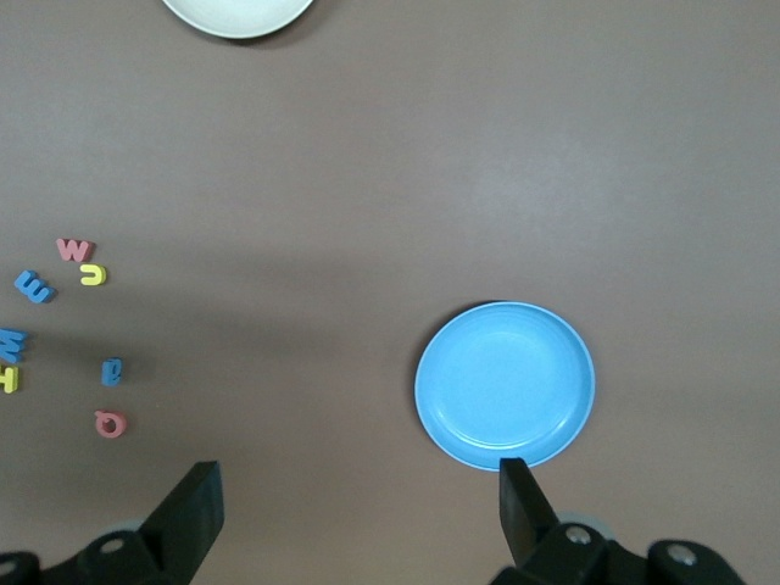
<question>How far across, left or right, is the sky blue plate at 505,384 from the jaws (mm)? Count right as positive.</question>
<answer>143</answer>
